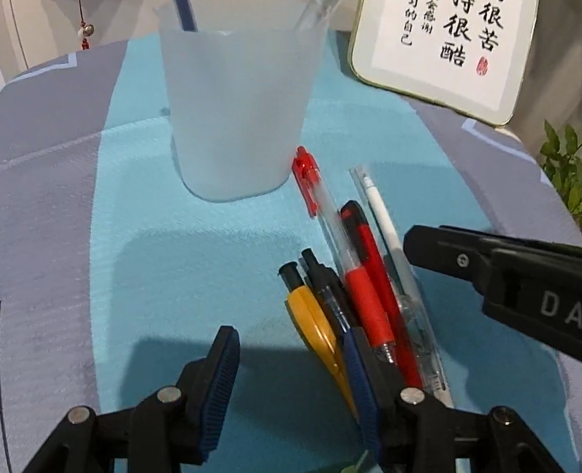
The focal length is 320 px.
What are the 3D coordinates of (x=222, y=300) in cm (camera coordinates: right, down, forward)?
(-3.1, 2.9, 13.8)

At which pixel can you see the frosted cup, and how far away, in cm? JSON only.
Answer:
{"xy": [239, 111], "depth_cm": 12.1}

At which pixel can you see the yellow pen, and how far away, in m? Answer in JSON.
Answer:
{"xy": [316, 327], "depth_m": 0.128}

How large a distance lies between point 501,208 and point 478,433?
0.651 feet

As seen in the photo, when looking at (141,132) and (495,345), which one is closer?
(495,345)

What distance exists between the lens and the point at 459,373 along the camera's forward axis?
0.131 metres

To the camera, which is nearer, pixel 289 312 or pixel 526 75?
pixel 289 312

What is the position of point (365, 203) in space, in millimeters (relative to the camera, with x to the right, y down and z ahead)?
(43, -20, 181)

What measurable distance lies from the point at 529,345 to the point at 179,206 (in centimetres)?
22.4

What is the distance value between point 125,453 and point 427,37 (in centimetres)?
34.6

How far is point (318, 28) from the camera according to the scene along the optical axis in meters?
0.103

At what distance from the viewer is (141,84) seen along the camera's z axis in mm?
223

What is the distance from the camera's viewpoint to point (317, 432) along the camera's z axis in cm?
11.1

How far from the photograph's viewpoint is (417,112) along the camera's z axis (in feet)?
0.824

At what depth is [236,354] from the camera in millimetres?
111

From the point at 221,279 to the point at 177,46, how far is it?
10.2cm

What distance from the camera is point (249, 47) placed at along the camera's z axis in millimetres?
95

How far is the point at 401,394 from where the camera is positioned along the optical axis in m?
0.074

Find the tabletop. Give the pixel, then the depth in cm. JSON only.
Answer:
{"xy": [39, 255], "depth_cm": 13.1}

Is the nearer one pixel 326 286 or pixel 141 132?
pixel 326 286
